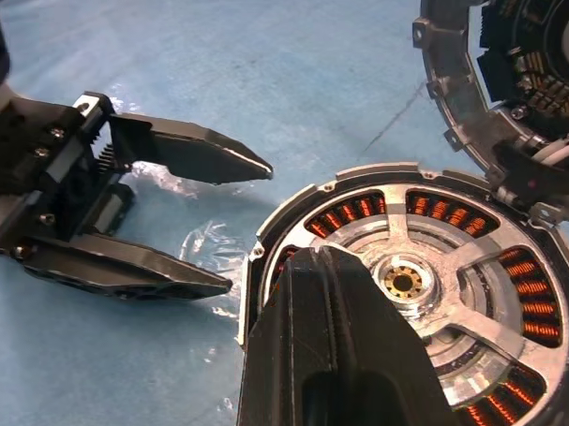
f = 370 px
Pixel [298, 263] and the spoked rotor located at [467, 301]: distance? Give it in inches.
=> It's about 2.1 inches.
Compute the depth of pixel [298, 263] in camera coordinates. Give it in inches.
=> 3.3 inches.
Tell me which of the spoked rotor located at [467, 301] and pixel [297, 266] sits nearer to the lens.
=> That would be pixel [297, 266].
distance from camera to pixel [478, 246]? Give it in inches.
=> 4.3 inches or so.
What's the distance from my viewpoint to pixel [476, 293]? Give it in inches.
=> Roughly 4.0 inches.
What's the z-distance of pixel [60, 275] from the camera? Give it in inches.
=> Looks like 4.8 inches.
